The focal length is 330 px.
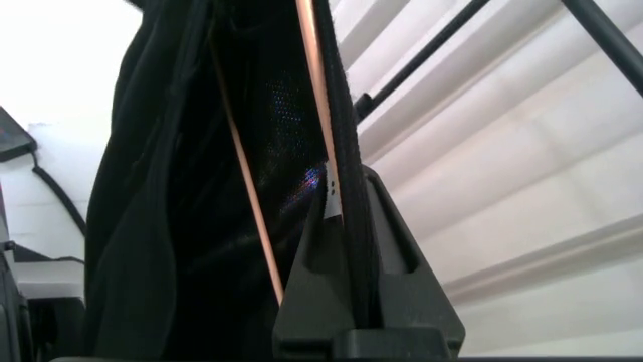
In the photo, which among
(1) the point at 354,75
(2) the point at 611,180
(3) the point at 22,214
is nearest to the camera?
(2) the point at 611,180

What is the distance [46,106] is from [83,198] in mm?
352

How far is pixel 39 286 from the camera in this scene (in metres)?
0.644

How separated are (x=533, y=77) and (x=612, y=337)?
0.649 metres

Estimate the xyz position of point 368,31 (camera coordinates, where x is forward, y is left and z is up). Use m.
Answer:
(1.216, -0.187, 0.562)

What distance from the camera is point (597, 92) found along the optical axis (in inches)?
28.17

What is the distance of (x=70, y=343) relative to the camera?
24.85 inches

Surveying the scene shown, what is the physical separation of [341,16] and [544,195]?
0.962 metres

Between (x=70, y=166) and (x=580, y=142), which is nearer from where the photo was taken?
(x=580, y=142)

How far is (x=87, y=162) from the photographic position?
1.033 meters

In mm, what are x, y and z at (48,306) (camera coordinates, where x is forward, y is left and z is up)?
(642, 543, -252)

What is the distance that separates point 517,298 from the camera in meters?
0.902

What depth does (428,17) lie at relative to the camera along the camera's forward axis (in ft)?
3.348

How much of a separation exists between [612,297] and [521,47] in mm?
645

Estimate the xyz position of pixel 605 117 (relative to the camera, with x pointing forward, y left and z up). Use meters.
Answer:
(0.711, -0.641, 0.142)

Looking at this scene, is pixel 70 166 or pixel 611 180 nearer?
pixel 611 180

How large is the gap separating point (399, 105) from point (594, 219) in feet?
2.153

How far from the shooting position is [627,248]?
0.711 metres

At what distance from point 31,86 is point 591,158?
1627 millimetres

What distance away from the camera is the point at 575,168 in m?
0.773

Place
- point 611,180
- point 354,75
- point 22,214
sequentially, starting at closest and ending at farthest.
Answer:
point 611,180, point 22,214, point 354,75

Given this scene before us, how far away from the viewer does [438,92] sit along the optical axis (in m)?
1.051
